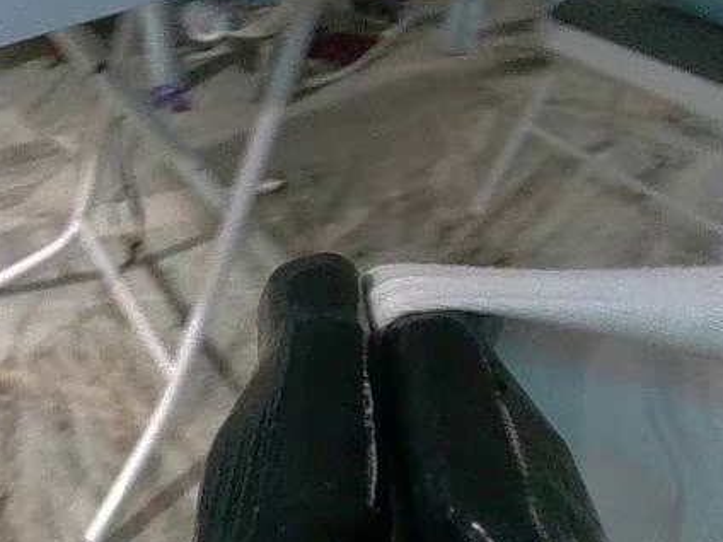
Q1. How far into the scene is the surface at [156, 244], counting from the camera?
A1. 121 centimeters

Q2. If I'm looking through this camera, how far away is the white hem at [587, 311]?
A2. 8 centimeters

